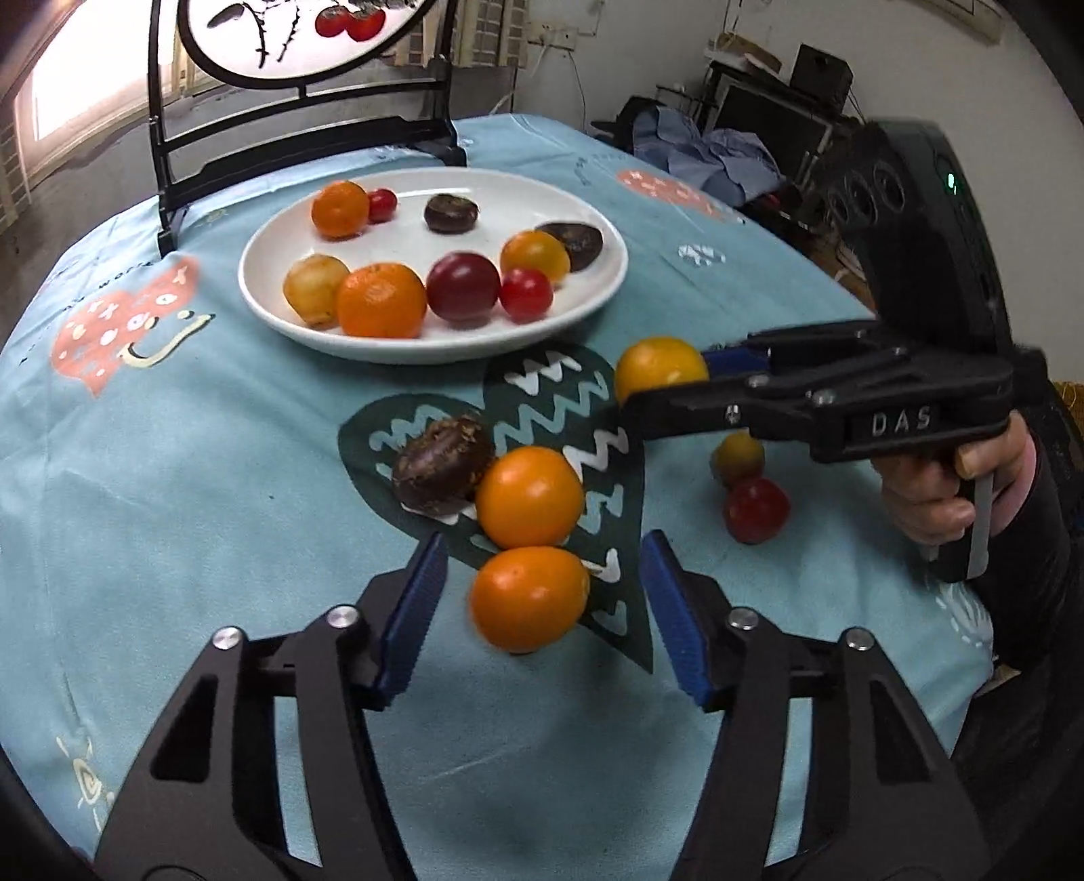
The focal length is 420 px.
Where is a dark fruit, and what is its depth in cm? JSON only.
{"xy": [438, 469], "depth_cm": 13.8}
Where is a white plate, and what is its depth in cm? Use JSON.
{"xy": [513, 203], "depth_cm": 31.8}
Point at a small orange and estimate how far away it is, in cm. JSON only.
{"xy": [381, 298], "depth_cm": 17.5}
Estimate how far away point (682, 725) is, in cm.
11.8
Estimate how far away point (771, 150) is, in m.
1.028
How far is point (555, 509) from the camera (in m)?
0.139
